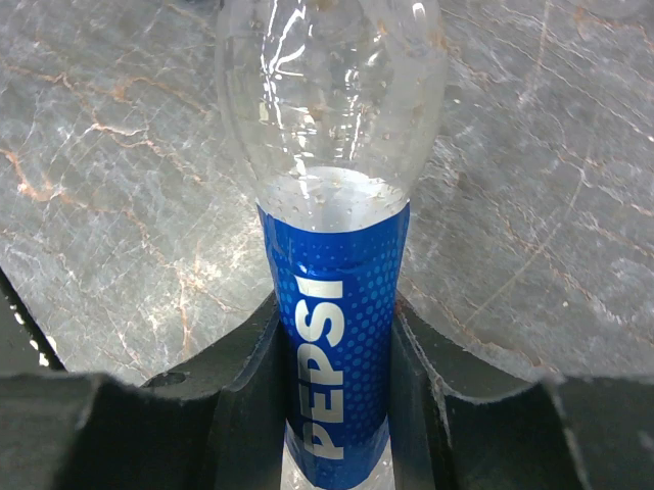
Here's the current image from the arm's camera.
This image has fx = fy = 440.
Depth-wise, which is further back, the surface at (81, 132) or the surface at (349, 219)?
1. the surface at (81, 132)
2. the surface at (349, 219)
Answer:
1. the surface at (81, 132)
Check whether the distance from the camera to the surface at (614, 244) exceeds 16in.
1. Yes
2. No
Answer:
2. No
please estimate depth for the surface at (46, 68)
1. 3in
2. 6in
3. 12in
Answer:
3. 12in
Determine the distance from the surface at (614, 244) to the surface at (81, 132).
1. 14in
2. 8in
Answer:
1. 14in
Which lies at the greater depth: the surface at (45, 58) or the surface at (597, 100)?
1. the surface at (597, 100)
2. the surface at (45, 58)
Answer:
2. the surface at (45, 58)
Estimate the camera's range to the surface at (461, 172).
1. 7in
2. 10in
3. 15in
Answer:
2. 10in
